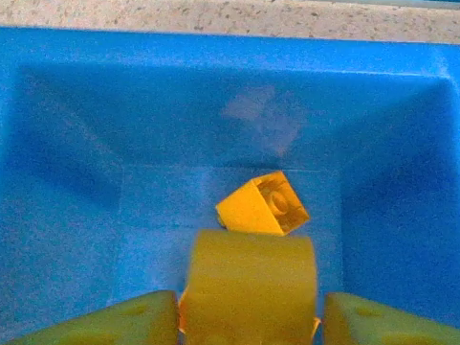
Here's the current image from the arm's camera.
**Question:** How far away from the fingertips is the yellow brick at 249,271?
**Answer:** That's about 0.5 inches.

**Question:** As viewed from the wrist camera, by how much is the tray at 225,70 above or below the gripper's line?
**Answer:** Approximately 2.0 inches up.

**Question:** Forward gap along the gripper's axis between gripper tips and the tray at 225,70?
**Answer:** I'd say 1.8 inches.

